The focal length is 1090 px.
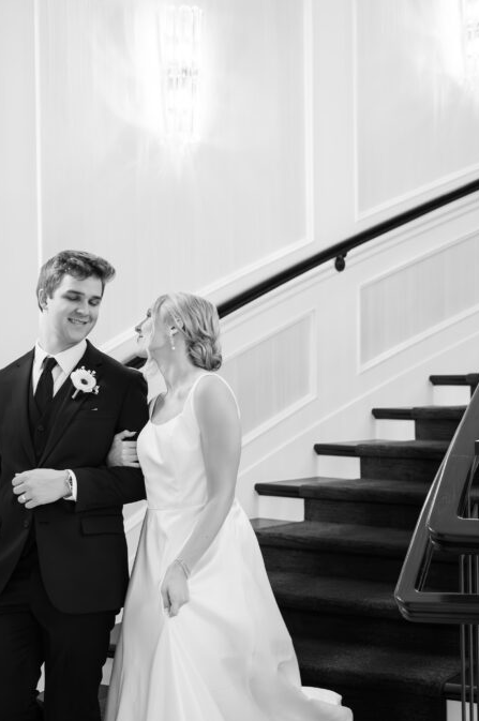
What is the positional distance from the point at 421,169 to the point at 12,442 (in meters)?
3.30

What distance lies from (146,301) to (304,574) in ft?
4.19

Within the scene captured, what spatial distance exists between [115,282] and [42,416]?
4.49ft

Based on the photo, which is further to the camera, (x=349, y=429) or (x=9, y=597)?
(x=349, y=429)

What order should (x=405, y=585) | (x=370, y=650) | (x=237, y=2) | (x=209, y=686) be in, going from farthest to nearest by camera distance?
(x=237, y=2), (x=370, y=650), (x=209, y=686), (x=405, y=585)

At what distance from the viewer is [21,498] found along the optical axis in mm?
2911

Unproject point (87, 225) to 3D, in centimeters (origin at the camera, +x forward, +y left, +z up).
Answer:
(423, 59, 52)

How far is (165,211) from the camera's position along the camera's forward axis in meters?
4.62

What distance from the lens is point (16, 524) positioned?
299 cm

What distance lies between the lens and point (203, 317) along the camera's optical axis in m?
3.09

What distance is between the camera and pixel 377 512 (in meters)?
4.44

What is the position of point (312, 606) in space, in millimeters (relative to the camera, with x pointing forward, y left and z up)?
(3819, -256, -866)

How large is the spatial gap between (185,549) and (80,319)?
71 centimetres

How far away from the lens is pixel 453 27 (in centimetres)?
585

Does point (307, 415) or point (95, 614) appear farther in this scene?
point (307, 415)

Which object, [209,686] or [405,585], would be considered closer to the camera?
[405,585]

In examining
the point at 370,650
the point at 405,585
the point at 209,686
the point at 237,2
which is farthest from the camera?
the point at 237,2

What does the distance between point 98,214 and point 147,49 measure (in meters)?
0.79

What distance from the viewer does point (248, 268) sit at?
496cm

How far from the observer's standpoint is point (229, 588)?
298 cm

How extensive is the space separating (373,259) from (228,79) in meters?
1.15

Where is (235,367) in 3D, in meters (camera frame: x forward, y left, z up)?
(4.85, 0.02, -0.03)

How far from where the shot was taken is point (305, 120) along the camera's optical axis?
526 centimetres
